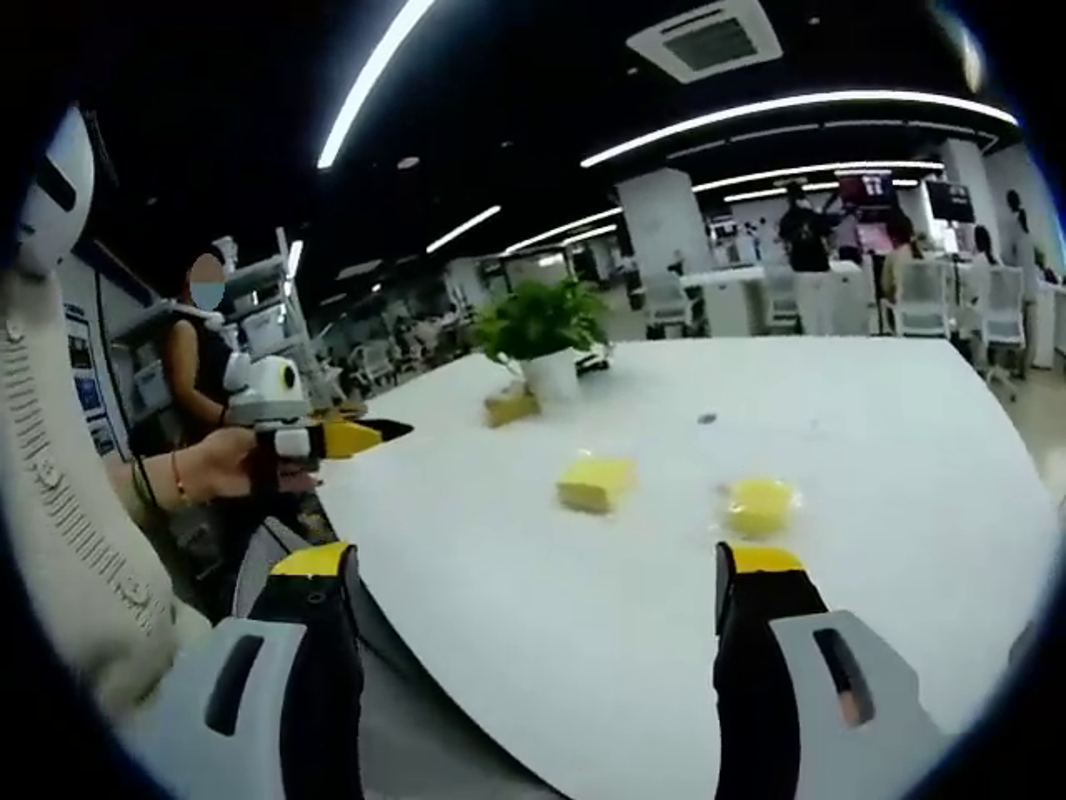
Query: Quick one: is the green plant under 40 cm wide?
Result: yes
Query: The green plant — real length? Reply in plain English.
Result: That's around 33.1 cm.
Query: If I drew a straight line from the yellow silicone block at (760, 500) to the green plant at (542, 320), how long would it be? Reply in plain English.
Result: I get 64.6 cm.
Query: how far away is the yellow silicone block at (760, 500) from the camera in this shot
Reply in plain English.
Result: Around 32.1 cm.
